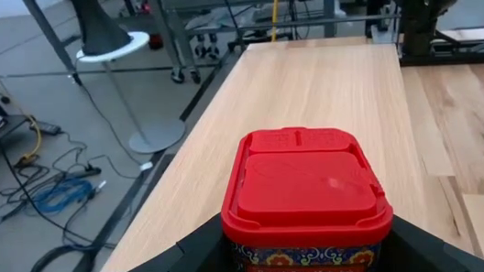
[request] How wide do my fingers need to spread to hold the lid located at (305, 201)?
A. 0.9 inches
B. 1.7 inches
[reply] B
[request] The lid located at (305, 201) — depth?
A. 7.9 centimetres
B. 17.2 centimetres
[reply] A
